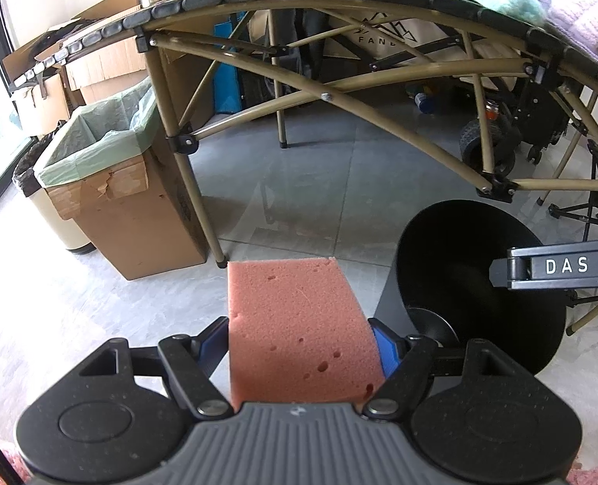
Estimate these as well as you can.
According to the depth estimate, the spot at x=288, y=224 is 66cm from the camera.
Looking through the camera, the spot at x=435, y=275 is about 43cm away.
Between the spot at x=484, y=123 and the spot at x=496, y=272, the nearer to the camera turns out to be the spot at x=496, y=272.
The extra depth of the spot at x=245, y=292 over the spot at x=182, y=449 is 10cm.
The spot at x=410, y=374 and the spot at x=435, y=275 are 40cm apart.
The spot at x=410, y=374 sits 7cm from the camera.
